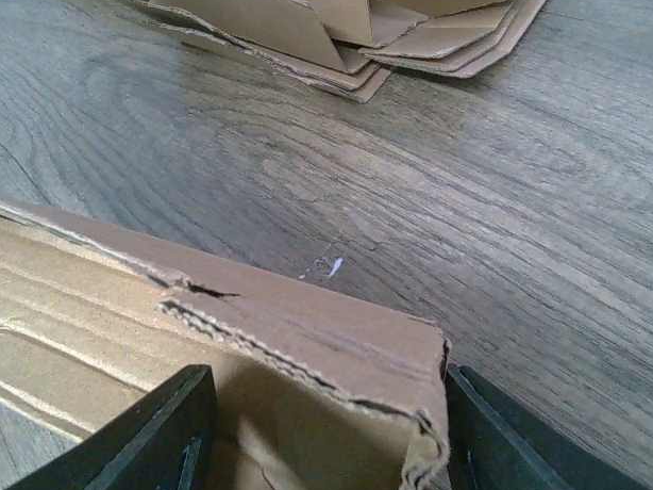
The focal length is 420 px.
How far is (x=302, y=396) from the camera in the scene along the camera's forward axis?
0.088 m

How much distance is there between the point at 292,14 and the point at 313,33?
0.014 meters

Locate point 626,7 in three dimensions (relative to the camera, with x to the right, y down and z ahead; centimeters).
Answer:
(18.3, -14.4, 25.2)

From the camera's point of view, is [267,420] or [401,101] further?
[401,101]

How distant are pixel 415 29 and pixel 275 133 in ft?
0.362

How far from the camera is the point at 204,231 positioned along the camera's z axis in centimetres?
23.3

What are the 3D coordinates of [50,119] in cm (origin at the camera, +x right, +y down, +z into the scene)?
(-21.3, -9.7, 31.3)

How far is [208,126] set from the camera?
27.4 centimetres

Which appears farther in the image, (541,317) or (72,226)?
(541,317)

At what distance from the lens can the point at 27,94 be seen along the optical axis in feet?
1.104

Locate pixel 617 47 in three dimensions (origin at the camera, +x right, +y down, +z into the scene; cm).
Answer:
(16.8, -11.4, 23.9)

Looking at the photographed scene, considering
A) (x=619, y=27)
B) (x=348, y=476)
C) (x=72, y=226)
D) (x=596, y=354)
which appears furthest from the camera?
(x=619, y=27)

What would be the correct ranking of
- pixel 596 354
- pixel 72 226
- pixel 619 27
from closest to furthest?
pixel 72 226 < pixel 596 354 < pixel 619 27

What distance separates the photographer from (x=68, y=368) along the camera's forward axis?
0.340ft

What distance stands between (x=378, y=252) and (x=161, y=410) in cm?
14.7

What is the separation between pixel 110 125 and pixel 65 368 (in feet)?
0.797

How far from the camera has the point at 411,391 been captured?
75 mm

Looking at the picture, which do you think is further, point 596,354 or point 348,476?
point 596,354

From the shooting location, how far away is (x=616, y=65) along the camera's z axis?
0.233 meters

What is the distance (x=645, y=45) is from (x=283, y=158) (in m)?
0.216

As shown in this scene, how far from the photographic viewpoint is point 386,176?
8.95 inches

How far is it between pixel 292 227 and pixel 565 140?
15.0cm

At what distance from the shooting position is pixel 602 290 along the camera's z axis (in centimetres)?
17.7
